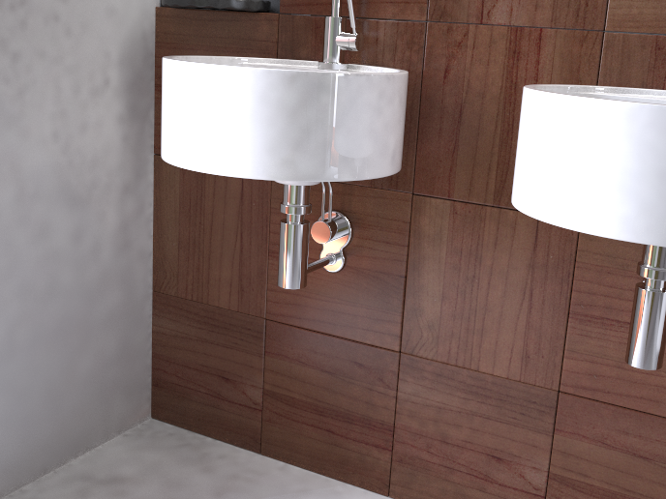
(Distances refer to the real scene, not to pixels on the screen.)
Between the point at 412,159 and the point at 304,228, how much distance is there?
25cm

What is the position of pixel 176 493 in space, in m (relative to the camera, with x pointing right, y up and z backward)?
(-0.31, -0.49, -1.75)

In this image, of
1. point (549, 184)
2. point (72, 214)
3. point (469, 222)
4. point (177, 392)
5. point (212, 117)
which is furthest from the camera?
point (177, 392)

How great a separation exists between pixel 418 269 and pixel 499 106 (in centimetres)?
35

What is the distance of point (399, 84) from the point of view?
137 cm

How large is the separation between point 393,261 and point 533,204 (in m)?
0.55

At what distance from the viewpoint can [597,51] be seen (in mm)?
1401

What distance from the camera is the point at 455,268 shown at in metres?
1.60

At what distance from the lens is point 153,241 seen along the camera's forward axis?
1.95 meters

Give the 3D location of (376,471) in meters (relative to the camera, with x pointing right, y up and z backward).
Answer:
(0.09, -0.46, -1.78)

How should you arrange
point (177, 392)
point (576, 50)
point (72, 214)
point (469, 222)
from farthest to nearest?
point (177, 392) > point (72, 214) > point (469, 222) > point (576, 50)

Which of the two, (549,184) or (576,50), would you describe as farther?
(576,50)

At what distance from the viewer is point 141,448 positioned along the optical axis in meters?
1.92

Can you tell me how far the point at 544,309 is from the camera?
1531mm

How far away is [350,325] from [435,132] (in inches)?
17.0

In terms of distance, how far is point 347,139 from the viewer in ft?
4.29

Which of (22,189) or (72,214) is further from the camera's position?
(72,214)

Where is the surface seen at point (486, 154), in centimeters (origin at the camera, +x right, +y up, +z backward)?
(27, 17, -153)

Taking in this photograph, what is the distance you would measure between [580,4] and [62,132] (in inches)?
38.7

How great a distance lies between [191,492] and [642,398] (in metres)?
0.90

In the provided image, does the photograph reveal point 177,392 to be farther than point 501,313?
Yes

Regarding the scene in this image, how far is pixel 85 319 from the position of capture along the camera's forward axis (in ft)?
5.94

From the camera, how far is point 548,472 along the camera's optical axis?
1590 millimetres
